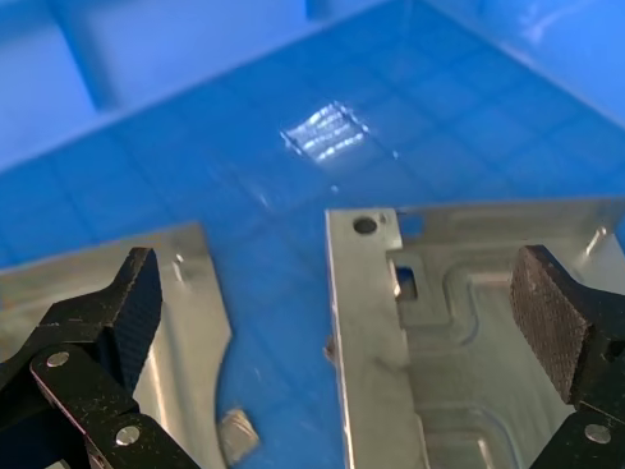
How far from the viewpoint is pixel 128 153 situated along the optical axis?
9.47 inches

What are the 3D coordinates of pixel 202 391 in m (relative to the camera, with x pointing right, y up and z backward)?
(-0.036, -0.051, -0.179)

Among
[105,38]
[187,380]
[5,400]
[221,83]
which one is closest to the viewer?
[5,400]

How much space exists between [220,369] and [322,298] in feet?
0.14

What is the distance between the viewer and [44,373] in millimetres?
101

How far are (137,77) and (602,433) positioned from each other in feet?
0.74

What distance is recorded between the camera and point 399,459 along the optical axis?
147mm

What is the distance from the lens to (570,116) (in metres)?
0.26

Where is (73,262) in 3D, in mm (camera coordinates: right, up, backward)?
(-82, -10, -187)

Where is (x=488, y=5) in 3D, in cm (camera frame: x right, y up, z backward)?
(8.8, 11.4, -27.7)

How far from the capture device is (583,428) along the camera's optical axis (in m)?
0.09

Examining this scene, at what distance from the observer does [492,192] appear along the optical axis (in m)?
0.23

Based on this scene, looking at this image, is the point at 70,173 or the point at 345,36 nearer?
the point at 70,173

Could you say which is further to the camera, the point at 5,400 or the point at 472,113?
the point at 472,113

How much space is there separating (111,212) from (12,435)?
13.6 cm

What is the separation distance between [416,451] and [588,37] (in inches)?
7.83

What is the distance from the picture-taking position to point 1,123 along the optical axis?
0.22 m

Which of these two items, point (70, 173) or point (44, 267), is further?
point (70, 173)

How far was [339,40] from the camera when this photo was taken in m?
0.29

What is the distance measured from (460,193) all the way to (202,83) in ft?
0.43

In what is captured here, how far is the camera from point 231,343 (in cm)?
19.1

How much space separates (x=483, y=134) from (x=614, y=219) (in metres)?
0.07

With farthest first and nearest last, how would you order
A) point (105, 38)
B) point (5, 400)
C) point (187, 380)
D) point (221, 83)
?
point (221, 83) → point (105, 38) → point (187, 380) → point (5, 400)
